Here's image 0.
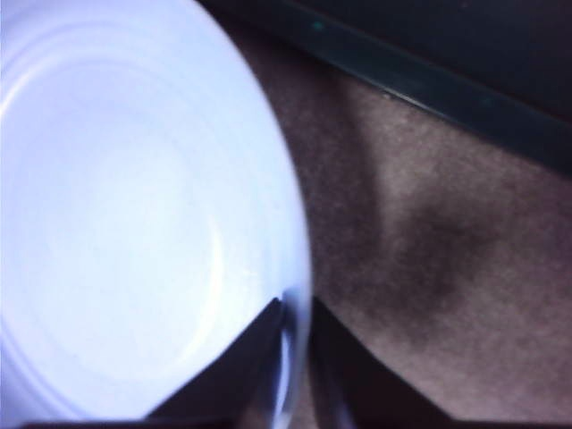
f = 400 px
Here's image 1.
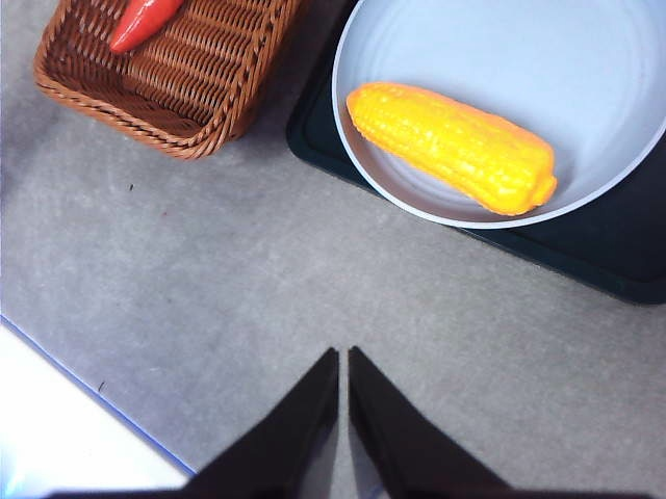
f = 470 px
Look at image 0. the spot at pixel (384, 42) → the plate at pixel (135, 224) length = 105 mm
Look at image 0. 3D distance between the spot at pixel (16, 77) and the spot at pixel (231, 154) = 95 mm
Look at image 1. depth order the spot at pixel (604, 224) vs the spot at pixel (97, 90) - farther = The spot at pixel (97, 90)
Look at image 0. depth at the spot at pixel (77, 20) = 140 mm
